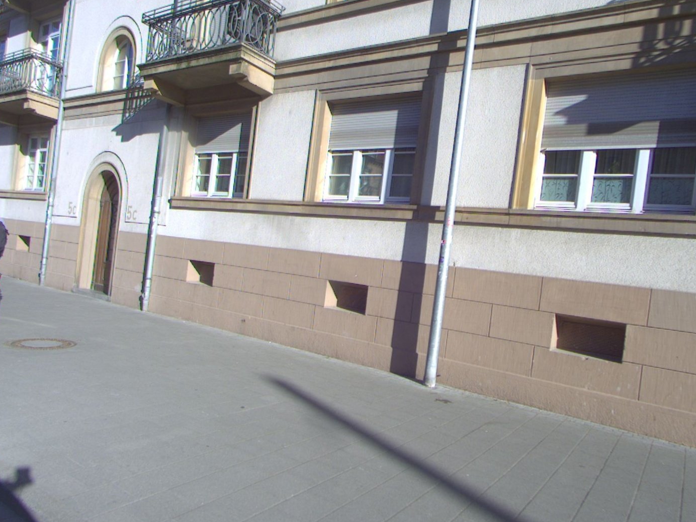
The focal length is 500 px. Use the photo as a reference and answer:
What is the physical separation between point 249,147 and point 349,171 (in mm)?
2071

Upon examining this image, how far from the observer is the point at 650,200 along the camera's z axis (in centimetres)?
558

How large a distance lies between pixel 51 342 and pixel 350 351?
13.3ft

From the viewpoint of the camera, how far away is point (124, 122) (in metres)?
12.1

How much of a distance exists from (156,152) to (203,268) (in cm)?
279

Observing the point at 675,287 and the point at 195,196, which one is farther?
the point at 195,196

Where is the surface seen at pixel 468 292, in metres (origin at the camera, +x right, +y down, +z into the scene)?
(1.63, 0.41, 6.55)

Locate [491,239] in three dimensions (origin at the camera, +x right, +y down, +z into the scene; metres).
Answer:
(1.89, -0.27, 6.40)

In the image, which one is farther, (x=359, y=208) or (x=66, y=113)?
(x=66, y=113)

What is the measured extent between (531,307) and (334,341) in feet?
10.4

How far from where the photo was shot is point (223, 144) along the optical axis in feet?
33.4

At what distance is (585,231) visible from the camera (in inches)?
226

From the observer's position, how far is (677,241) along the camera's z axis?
5.13 metres

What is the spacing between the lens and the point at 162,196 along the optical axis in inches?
430

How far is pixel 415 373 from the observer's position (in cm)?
690

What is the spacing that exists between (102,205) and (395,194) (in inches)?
334

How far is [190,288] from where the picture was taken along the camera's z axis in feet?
33.3

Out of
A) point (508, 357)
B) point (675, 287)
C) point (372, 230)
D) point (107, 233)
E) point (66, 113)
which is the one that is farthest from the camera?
point (66, 113)

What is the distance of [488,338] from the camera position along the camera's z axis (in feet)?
20.7

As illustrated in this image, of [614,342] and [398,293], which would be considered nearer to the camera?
[614,342]

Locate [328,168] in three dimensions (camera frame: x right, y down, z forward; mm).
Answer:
(-320, -1502, 8520)

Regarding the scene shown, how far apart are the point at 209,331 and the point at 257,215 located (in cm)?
220

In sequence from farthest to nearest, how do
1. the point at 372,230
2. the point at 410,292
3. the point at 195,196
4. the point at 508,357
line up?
the point at 195,196
the point at 372,230
the point at 410,292
the point at 508,357
